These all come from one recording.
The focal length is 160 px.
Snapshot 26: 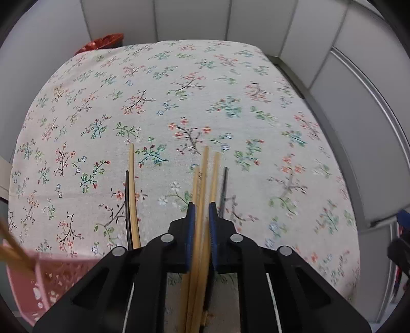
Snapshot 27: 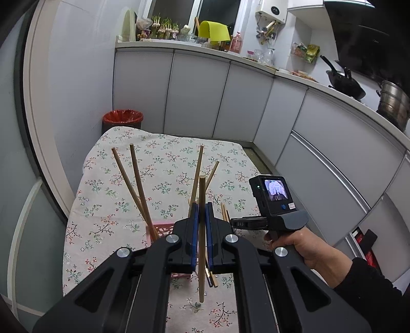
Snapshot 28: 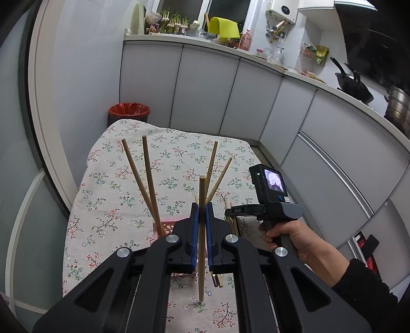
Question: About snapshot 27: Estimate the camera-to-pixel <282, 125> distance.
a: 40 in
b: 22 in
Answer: a

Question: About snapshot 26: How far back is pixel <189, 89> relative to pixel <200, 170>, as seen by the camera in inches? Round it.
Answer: 2 in

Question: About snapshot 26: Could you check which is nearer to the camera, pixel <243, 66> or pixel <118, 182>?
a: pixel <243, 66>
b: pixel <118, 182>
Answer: b

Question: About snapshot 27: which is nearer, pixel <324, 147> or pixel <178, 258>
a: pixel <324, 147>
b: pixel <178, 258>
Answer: b

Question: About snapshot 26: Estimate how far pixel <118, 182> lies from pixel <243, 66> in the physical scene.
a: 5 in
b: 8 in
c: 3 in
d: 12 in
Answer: d

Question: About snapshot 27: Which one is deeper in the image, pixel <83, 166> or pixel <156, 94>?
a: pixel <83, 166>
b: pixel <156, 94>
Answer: b

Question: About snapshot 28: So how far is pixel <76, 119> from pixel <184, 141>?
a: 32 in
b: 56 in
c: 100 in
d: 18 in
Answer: d

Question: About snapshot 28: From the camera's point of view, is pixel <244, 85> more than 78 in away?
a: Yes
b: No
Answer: b

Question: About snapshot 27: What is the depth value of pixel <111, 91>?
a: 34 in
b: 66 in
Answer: a

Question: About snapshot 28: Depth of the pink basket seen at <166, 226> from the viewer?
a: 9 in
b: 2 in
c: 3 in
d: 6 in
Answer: a

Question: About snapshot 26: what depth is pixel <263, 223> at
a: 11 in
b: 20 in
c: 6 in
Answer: c

